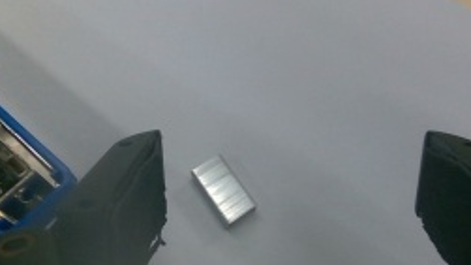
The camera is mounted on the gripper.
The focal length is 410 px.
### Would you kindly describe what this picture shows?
A small, ridged silver block lies on a plain pale grey surface between two black gripper fingers, with part of a blue-edged container holding metallic items at the left.

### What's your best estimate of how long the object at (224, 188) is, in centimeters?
From one end to the other, the object at (224, 188) is roughly 2.5 centimeters.

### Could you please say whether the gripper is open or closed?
The gripper is open, with a wide gap between its fingers.

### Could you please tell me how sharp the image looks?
The image is somewhat soft and grainy, but the main shapes are still clear.

